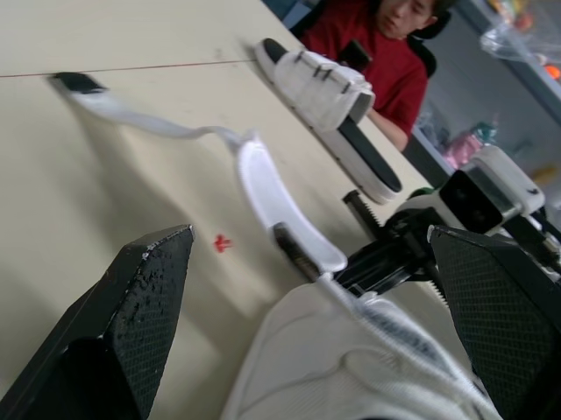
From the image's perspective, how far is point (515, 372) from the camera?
6.5 cm

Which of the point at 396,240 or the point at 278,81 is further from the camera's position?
the point at 278,81

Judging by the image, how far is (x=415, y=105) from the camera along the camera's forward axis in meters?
1.079

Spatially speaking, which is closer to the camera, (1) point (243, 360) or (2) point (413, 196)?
(1) point (243, 360)

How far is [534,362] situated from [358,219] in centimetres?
20.4

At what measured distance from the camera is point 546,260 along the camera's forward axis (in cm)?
20.6

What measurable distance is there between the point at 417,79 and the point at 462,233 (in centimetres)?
113.4

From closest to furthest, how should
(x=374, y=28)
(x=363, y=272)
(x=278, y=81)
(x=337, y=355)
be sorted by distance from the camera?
(x=337, y=355), (x=363, y=272), (x=278, y=81), (x=374, y=28)

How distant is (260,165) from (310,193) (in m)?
0.156

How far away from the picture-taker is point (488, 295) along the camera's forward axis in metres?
0.073

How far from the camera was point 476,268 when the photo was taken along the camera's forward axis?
3.10 inches

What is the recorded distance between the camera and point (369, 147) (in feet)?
1.480

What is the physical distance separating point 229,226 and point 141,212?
0.055 metres

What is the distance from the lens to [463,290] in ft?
0.277

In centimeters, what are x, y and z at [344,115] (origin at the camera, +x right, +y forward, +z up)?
(7.3, 40.2, 11.3)

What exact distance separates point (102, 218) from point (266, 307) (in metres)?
0.098

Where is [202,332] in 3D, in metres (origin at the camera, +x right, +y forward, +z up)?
(-0.036, 0.159, -0.055)

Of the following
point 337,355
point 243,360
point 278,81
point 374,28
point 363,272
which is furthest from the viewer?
point 374,28

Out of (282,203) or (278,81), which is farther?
(278,81)

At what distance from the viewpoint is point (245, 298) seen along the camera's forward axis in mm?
189

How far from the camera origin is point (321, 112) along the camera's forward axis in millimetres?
405

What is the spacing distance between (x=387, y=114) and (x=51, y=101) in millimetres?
1036

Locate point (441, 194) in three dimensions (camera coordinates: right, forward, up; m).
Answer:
(0.107, 0.231, 0.012)
